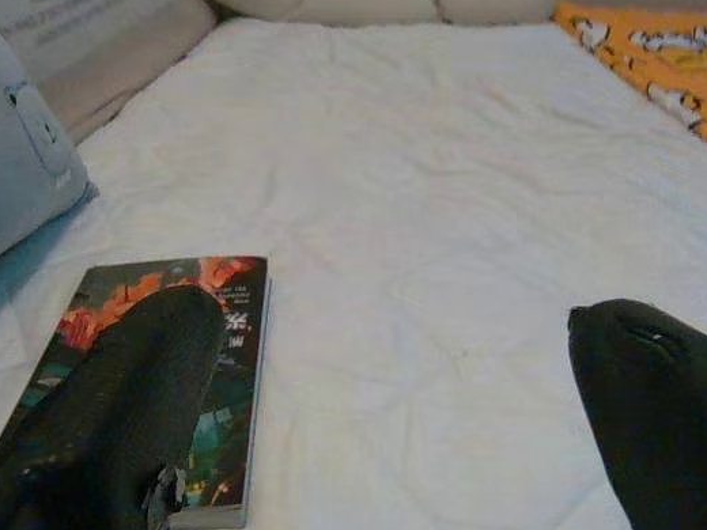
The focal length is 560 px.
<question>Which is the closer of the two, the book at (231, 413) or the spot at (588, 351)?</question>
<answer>the spot at (588, 351)</answer>
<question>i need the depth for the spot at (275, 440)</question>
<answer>32.4 cm</answer>
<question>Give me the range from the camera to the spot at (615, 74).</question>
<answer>87.4 cm</answer>
